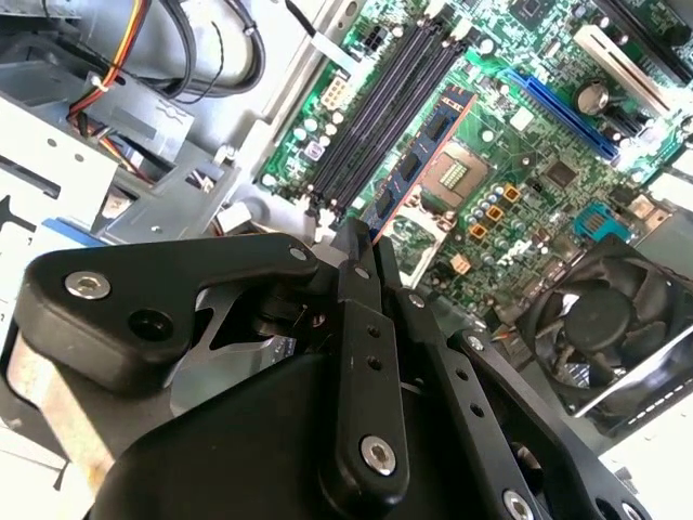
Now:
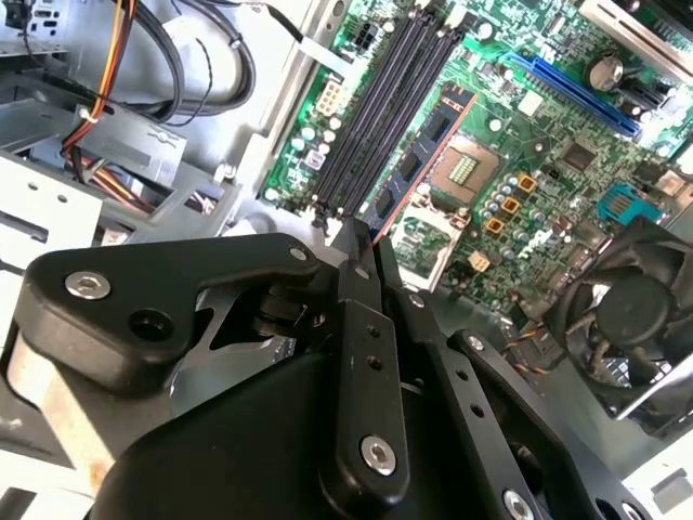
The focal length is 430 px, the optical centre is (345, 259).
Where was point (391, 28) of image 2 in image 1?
[399, 33]
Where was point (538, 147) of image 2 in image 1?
[525, 161]
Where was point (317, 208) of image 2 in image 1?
[312, 198]
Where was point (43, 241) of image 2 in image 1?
[55, 197]
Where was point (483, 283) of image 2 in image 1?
[462, 285]
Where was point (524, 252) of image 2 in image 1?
[503, 260]
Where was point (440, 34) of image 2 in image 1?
[444, 44]
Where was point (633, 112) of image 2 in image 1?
[614, 137]
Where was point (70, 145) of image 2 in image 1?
[78, 111]
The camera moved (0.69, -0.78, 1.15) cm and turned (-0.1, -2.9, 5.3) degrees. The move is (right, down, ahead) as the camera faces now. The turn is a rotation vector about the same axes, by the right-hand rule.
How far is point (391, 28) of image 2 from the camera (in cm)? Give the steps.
Same point in image 1: (399, 33)
Lens distortion: small
With the camera's turn undone = (399, 33) rotated by (0.1, 2.9, -5.3) degrees = (400, 26)
Parallax in x = 400 - 391 = 9 px, too small to triangulate
Depth ≈ 25.5 cm
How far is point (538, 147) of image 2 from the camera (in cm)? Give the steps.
Same point in image 1: (525, 161)
Lens distortion: small
With the camera's turn undone = (525, 161) rotated by (0.1, 2.9, -5.3) degrees = (541, 140)
Parallax in y = 140 - 147 = -7 px, too small to triangulate
Depth ≈ 29.5 cm
